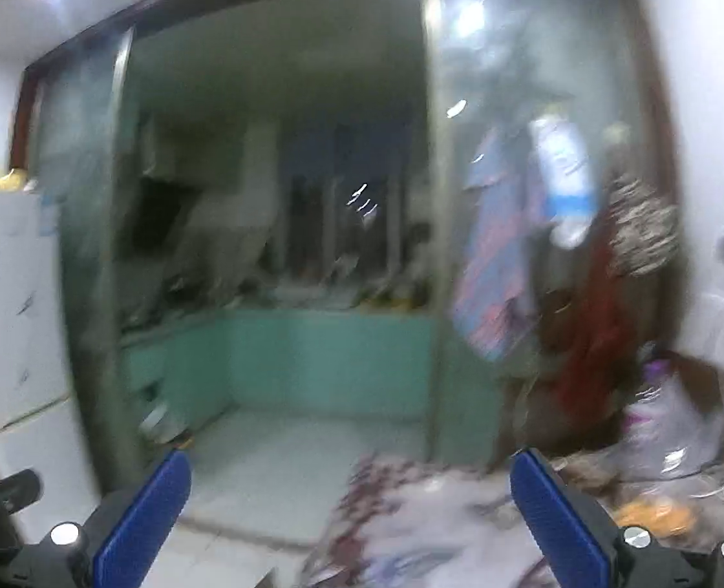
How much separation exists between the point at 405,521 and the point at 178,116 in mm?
3037

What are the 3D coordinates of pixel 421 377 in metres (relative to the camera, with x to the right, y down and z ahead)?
(0.398, 0.555, 2.602)

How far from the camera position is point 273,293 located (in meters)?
3.267

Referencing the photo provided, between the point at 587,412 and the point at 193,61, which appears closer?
the point at 587,412

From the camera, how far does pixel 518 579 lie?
379 millimetres

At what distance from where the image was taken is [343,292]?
312.0 centimetres

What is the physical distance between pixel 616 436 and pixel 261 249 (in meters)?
2.912

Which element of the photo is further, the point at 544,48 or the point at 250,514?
the point at 250,514

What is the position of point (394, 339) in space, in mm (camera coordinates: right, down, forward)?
(216, 299, 2605)

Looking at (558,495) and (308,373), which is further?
(308,373)

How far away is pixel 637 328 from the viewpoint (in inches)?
40.66

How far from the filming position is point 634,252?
0.840 meters

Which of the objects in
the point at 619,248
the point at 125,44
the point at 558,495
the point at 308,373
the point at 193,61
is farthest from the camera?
the point at 308,373

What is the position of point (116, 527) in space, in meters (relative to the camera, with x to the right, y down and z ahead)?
(-0.054, 0.050, 0.064)

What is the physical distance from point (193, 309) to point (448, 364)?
1.971 meters

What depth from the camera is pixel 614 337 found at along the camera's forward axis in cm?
88.3

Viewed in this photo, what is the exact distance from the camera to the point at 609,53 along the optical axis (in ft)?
3.327

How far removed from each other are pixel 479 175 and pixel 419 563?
0.978 metres

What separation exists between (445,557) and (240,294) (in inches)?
114.23

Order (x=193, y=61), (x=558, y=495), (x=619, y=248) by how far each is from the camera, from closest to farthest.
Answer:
(x=558, y=495), (x=619, y=248), (x=193, y=61)

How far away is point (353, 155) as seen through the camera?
3.180 m

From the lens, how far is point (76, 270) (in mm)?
1370

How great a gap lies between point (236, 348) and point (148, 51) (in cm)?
211.5
